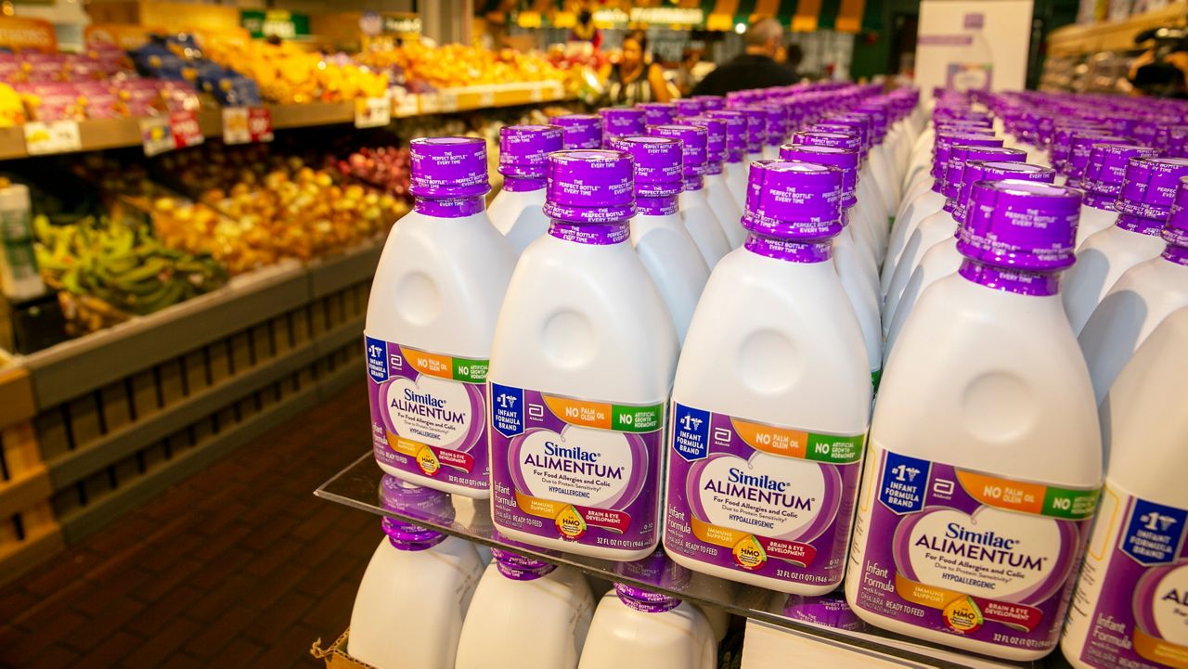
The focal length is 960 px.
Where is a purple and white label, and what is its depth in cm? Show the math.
Location: (968, 550)
Edge pixels: (854, 524), (1070, 574)
Span in pixels = √((1070 - 854)² + (574 - 524)²) = 222 px
Actual span ≈ 11.3 cm
Distance = focal length · actual span / span in pixels = 960 · 11.3 / 222 = 48.9 cm
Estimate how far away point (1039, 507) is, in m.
0.471
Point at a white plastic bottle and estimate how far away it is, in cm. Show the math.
Location: (981, 444)
Edge pixels: (953, 644), (1021, 181)
Span in pixels = √((1021 - 953)² + (644 - 181)²) = 468 px
Actual span ≈ 23.0 cm
Distance = focal length · actual span / span in pixels = 960 · 23.0 / 468 = 47.2 cm
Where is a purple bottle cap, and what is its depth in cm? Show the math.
Location: (1021, 225)
Edge pixels: (962, 225), (1076, 225)
Span in pixels = 1076 - 962 = 114 px
Actual span ≈ 5.2 cm
Distance = focal length · actual span / span in pixels = 960 · 5.2 / 114 = 43.8 cm
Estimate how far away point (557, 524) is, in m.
0.560
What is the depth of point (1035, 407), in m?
0.459
